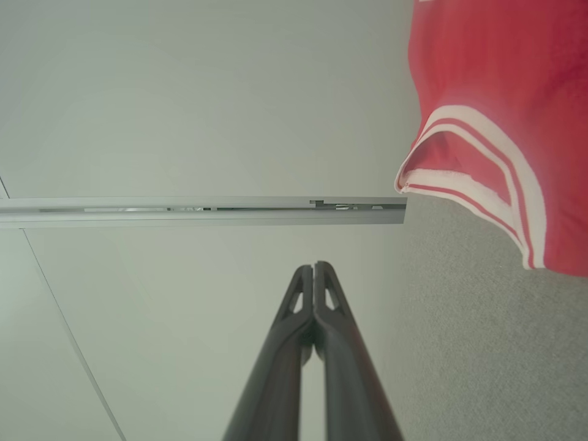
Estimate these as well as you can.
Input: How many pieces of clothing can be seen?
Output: There is one piece of clothing.
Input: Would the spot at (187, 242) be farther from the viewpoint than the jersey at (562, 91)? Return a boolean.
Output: True
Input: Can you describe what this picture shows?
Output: A dark two-fingered gripper points towards pale panels with a narrow metallic strip between them, while a red piece of clothing with white-striped trim lies on a grey surface to the right.
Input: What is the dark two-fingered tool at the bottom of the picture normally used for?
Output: It is normally used for gripping and picking up objects.
